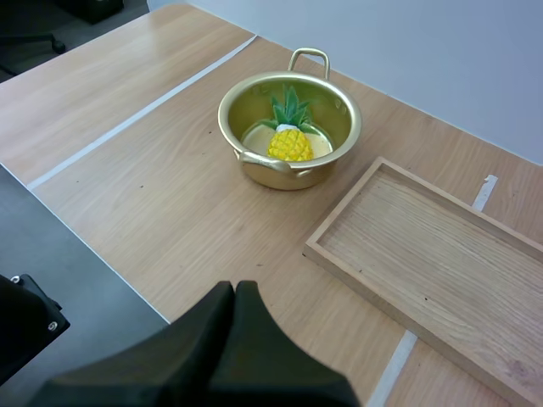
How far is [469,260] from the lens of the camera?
350 mm

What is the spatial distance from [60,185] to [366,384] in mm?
409

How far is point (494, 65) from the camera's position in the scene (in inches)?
15.61

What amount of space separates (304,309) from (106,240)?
0.749ft

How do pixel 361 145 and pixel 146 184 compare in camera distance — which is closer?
pixel 146 184

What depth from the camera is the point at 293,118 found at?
41.3 cm

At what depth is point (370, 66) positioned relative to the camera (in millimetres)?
503

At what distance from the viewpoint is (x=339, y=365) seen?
0.299 metres

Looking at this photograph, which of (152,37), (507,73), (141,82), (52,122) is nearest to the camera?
(507,73)

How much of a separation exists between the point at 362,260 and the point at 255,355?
301 mm

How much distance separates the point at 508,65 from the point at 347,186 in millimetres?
236

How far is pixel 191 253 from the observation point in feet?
1.172

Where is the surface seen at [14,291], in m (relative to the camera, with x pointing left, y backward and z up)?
(0.228, -0.287, -0.075)

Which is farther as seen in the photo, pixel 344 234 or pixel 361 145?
pixel 361 145

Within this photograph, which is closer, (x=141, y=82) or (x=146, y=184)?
(x=146, y=184)

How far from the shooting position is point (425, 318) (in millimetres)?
315

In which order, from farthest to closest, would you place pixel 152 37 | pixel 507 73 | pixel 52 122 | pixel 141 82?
pixel 152 37, pixel 141 82, pixel 52 122, pixel 507 73

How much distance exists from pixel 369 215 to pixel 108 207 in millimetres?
307

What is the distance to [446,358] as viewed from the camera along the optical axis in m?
0.303

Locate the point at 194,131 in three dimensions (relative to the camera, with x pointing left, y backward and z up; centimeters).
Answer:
(11.1, -46.2, 10.7)

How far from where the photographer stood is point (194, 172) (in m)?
0.420

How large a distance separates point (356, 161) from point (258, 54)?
0.279 meters

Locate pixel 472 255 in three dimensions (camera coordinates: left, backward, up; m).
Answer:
(-0.215, -0.353, -0.053)
